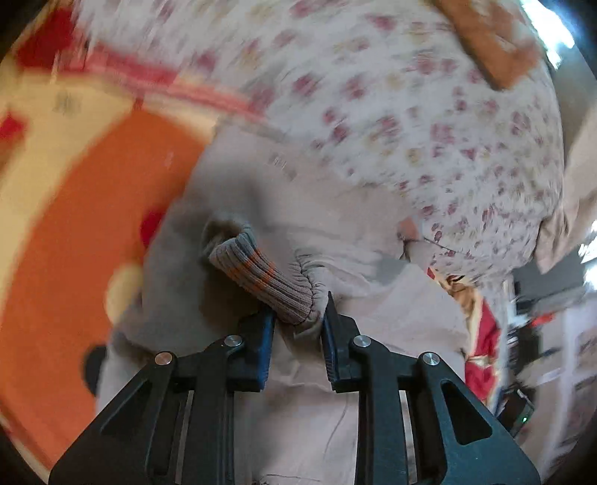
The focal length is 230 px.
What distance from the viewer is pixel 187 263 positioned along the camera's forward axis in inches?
4.62

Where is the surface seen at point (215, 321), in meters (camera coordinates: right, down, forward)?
(-0.041, 0.039, 0.108)

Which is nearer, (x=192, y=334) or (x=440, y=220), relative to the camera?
(x=192, y=334)

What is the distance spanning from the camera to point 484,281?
1.591ft

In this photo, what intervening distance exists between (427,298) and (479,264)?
396 mm

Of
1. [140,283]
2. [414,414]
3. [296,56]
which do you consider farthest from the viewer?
[296,56]

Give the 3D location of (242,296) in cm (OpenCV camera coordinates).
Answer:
(-2.7, 2.7, 11.4)

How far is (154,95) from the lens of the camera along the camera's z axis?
0.533 ft

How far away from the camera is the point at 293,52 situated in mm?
181

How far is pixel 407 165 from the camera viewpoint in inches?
10.79

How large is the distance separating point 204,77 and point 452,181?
38.0 cm

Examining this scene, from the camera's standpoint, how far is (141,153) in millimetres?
148

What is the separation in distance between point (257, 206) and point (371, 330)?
12.9cm

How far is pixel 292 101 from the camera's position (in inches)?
8.49

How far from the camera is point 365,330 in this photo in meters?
0.16

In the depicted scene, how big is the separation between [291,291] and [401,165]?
25.3 cm

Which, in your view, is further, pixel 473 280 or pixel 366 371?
pixel 473 280

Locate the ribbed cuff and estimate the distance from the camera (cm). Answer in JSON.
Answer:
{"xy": [261, 274], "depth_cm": 10.1}
